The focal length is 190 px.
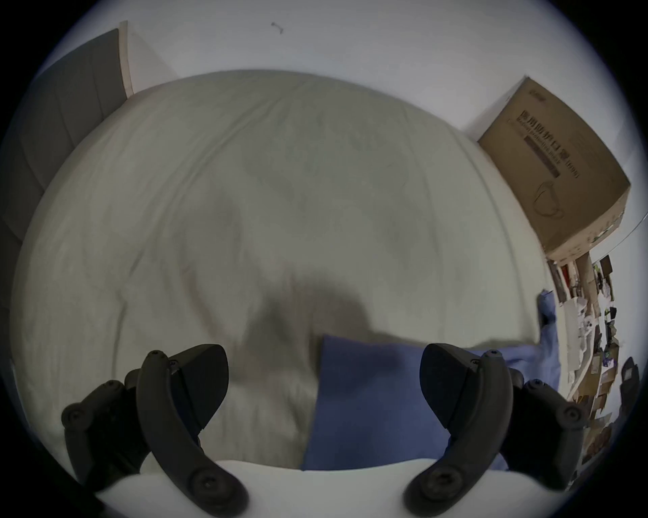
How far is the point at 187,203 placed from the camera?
13.6 cm

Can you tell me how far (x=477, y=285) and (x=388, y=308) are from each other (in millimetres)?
132

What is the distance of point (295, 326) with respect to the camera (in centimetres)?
11.5

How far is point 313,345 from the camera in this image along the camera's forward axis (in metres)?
0.113

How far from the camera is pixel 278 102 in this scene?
0.258 m

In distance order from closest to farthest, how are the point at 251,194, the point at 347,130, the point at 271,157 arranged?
the point at 251,194 → the point at 271,157 → the point at 347,130

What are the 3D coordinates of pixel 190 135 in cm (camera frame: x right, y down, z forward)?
(-17.8, -16.6, 17.8)

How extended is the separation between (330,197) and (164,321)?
16.9 centimetres

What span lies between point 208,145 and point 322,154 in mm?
138

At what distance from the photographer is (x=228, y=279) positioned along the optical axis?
0.118 metres

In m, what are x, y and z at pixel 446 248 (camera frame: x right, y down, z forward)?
(0.133, -0.012, 0.182)

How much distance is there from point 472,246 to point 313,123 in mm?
279

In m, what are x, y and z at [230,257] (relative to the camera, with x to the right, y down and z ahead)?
(-0.066, -0.002, 0.126)

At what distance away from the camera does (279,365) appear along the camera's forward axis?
4.04 inches

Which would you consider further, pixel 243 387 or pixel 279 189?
pixel 279 189

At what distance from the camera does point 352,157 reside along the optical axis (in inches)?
8.38

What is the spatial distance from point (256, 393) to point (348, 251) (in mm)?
120

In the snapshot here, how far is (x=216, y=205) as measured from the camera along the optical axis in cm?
14.1

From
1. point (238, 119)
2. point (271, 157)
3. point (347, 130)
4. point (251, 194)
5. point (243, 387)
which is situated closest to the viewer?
point (243, 387)

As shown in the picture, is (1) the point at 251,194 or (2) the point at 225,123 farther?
(2) the point at 225,123

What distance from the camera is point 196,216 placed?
0.435ft

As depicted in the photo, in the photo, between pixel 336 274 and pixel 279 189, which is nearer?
pixel 336 274

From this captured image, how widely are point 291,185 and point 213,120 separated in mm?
190
